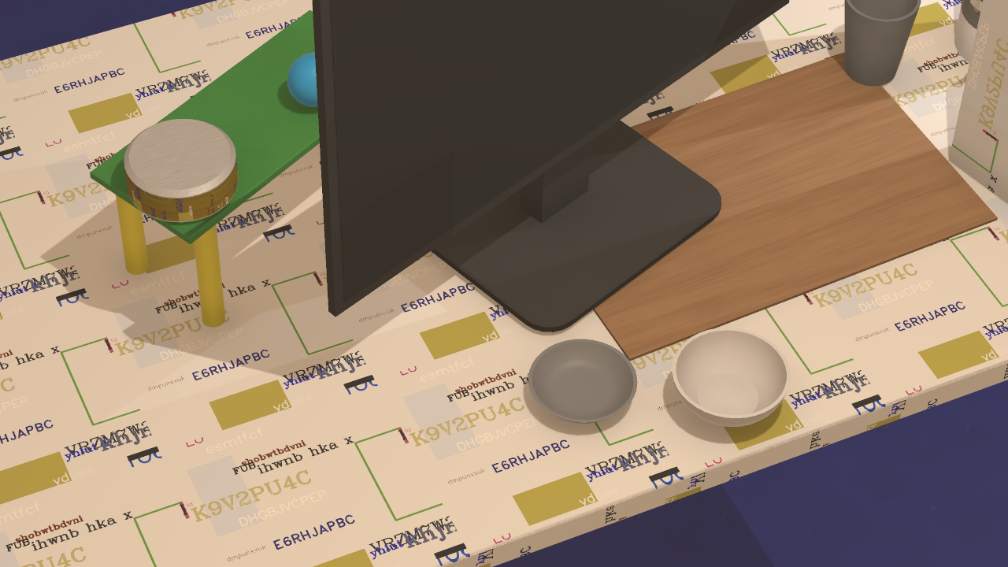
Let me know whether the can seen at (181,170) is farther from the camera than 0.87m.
yes

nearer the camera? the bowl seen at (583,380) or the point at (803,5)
the bowl seen at (583,380)

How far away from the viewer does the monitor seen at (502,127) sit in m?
1.87m

